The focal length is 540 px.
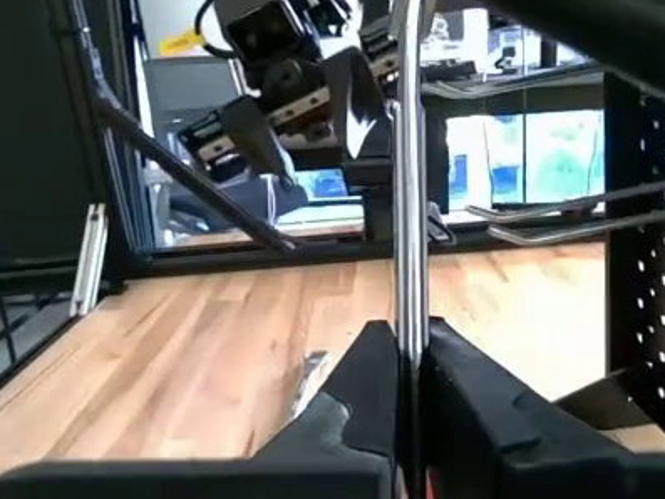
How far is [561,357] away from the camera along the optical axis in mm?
445

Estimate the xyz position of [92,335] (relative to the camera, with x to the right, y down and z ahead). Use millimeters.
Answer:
(-255, 92, 590)

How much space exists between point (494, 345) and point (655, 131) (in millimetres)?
242

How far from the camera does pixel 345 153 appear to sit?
34.6 cm

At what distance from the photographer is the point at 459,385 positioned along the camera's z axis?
7.4 cm

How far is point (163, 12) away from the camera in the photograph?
232.8 centimetres

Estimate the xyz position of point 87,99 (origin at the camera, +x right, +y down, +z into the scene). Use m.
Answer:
(-0.300, -0.184, 0.678)

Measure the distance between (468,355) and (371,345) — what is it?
16 millimetres

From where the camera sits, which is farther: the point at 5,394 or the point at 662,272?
the point at 5,394

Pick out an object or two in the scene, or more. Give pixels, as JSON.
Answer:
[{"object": "slim silver wrench", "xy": [401, 149]}]

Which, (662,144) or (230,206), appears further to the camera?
(230,206)

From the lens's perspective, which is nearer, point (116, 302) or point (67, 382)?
point (67, 382)

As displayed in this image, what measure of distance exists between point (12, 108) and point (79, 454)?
2.27 metres

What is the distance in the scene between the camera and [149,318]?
0.62 meters

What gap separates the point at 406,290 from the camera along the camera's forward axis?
0.320 ft

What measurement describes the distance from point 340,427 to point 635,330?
1.133ft

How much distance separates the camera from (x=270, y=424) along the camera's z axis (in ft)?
1.33

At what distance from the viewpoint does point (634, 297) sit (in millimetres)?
341
